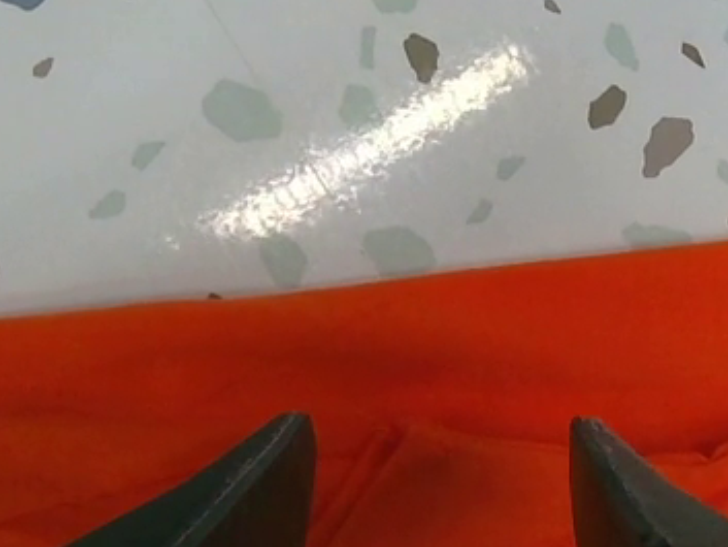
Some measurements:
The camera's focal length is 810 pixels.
Find the depth of the point at (413, 215).
Around 8.0 inches.
Find the depth of the point at (114, 446).
Around 7.3 inches.
Find the depth of the point at (429, 203).
Around 8.0 inches.
Find the depth of the point at (190, 54).
Around 7.7 inches.
Find the depth of the point at (396, 287).
Around 7.9 inches.
Find the depth of the point at (300, 38).
Around 7.8 inches.
How far away from the viewer does the point at (658, 75) sit?
The camera is 8.5 inches from the point at (658, 75).
